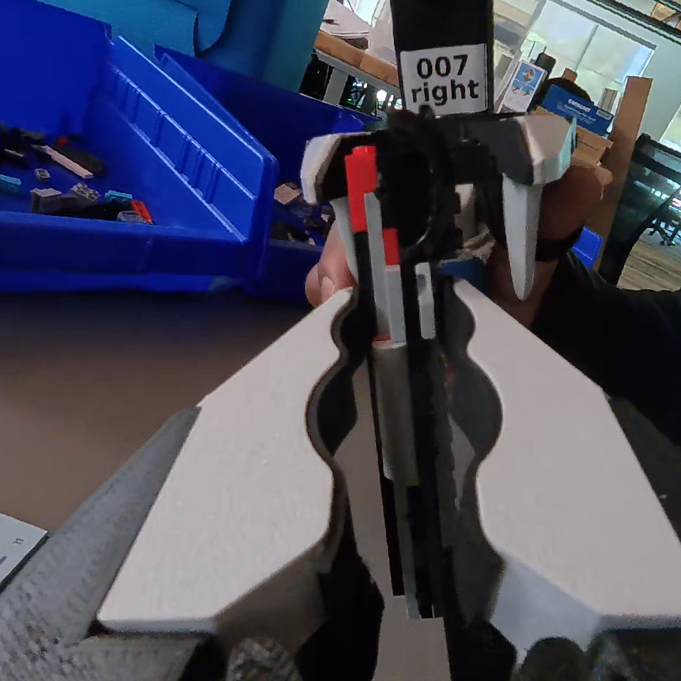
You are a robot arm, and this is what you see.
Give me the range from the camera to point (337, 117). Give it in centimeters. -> It's 66.8 cm away.
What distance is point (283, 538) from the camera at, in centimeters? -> Somewhere near 7.3 cm.
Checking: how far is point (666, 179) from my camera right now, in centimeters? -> I'd estimate 205.4 cm.
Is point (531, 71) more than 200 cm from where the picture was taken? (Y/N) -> N
